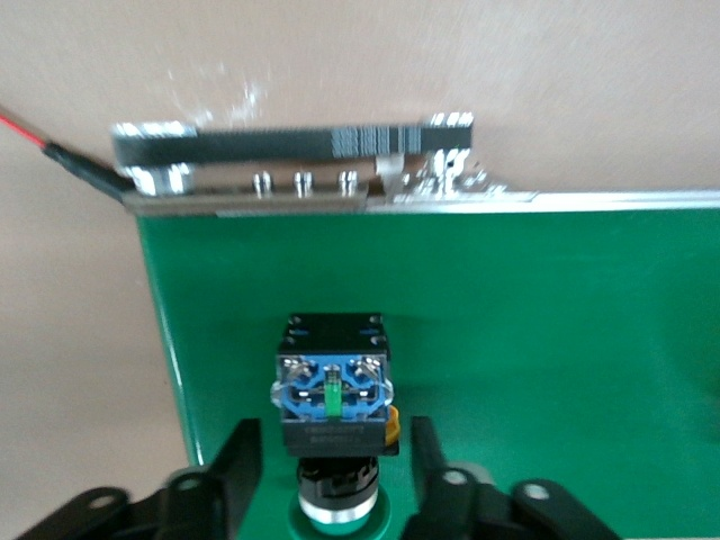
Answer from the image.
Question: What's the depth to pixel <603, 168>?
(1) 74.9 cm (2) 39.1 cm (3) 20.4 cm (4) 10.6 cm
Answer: (3)

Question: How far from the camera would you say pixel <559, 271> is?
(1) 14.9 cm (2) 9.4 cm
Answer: (1)

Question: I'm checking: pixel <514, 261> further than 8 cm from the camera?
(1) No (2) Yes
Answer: (2)

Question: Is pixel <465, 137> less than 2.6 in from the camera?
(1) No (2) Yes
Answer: (1)

